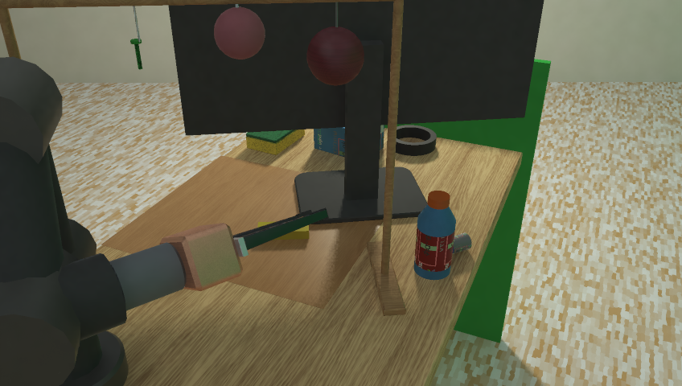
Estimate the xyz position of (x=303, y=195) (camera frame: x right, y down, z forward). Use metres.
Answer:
(-0.065, 0.005, 1.072)

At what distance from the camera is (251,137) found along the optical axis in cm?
124.1

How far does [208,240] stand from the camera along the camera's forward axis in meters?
0.56

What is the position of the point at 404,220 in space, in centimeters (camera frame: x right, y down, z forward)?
(10.6, 4.6, 102.2)

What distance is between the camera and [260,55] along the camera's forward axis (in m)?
0.94

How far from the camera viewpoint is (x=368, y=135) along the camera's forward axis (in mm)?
1002

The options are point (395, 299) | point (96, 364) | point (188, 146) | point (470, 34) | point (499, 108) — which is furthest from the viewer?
point (188, 146)

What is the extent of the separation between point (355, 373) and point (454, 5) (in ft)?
1.86

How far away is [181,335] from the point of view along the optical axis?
2.566 feet

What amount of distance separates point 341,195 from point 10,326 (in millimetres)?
671

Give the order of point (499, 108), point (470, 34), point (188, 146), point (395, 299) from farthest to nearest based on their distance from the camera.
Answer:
1. point (188, 146)
2. point (499, 108)
3. point (470, 34)
4. point (395, 299)

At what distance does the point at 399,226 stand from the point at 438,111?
20.4 centimetres

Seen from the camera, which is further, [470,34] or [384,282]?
[470,34]

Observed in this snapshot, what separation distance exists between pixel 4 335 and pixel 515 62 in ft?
2.72

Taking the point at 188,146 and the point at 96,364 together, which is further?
the point at 188,146

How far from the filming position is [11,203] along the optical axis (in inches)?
19.81

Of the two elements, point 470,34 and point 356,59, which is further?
point 470,34

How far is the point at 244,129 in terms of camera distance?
3.261 ft

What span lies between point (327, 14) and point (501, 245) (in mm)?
855

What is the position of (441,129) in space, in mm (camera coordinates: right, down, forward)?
(239, -153, 1469)

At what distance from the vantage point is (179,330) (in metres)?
0.79

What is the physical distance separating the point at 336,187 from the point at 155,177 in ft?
5.25

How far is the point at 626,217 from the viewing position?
7.418 feet
